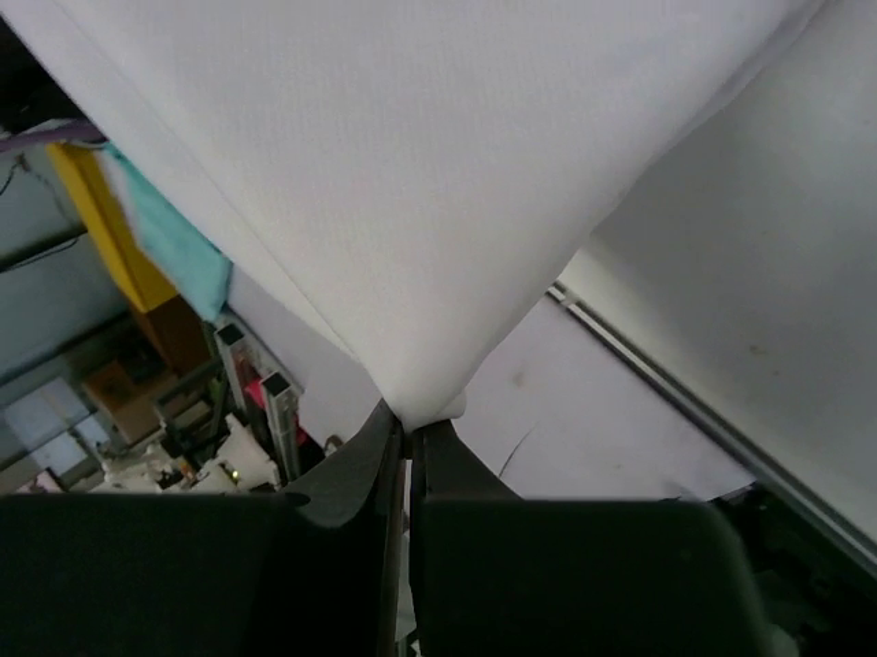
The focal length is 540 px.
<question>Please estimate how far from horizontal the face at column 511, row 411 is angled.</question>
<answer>0 degrees</answer>
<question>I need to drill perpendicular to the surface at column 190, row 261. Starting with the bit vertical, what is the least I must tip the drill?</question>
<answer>10 degrees</answer>
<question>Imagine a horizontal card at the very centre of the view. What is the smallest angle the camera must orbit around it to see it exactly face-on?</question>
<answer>60 degrees</answer>
